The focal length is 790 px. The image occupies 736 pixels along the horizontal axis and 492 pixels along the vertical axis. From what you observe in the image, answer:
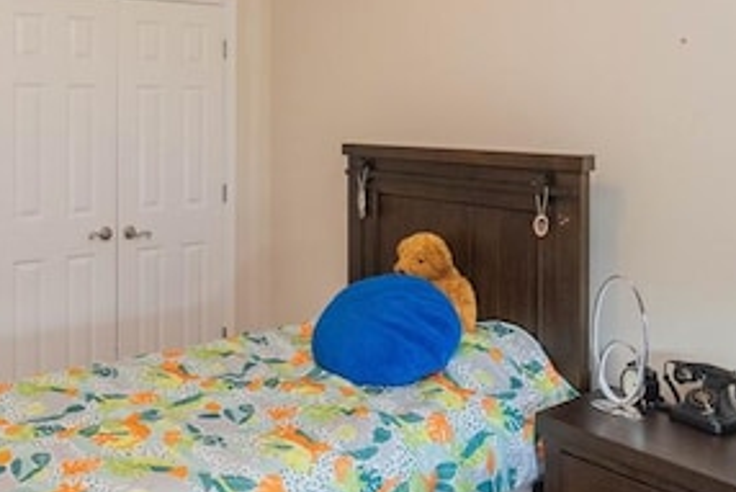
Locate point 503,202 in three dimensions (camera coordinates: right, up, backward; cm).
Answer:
(45, 16, -286)

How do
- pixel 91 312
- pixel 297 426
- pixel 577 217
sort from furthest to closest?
1. pixel 91 312
2. pixel 577 217
3. pixel 297 426

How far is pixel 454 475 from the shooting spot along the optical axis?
7.39 feet

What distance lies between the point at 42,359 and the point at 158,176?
0.99 meters

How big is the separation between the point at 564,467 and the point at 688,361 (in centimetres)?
54

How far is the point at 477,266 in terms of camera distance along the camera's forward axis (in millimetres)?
2978

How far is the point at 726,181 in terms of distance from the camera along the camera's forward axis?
97.9 inches

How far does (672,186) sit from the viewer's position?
2601mm

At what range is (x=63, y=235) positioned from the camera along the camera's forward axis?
134 inches

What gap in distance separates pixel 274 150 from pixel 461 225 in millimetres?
1418

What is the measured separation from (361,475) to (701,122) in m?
1.44

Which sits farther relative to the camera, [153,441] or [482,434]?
[482,434]

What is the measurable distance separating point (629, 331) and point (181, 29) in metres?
2.35

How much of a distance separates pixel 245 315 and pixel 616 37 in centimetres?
233

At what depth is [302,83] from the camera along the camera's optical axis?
3854 millimetres

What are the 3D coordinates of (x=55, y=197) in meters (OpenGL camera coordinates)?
(-1.39, 0.21, -3.36)

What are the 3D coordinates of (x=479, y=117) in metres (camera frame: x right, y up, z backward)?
(0.41, 0.50, -3.10)

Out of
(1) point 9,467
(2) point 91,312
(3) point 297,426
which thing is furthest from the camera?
(2) point 91,312

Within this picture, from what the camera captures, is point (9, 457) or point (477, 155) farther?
point (477, 155)

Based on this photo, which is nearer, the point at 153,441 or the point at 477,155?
the point at 153,441

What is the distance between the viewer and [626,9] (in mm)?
2630

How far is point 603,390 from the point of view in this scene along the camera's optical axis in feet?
8.45

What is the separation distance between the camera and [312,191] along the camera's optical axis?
12.7ft
